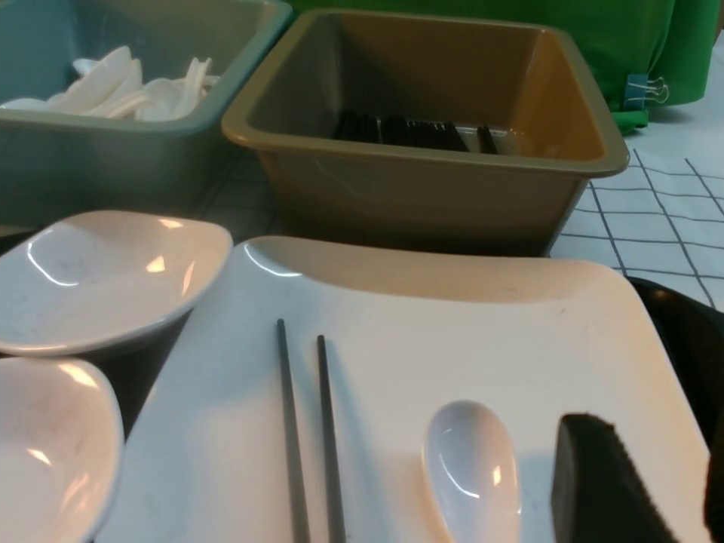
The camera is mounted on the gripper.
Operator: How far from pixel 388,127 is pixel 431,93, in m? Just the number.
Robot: 0.051
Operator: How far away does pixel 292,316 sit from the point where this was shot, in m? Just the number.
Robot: 0.381
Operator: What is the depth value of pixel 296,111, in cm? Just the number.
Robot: 51.3
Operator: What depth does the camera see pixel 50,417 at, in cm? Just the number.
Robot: 30.1
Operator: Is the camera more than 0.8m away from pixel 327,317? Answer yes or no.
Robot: no
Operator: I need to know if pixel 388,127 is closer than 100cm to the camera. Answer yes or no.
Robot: yes
